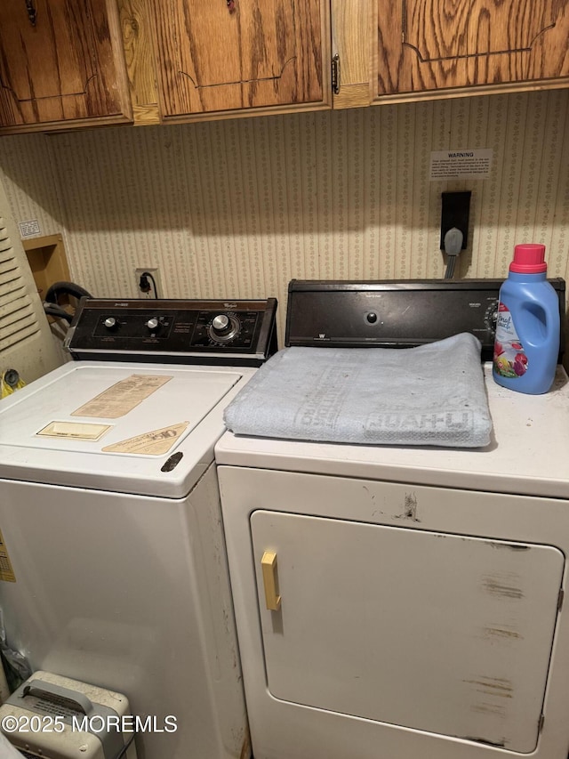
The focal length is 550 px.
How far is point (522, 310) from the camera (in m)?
1.106
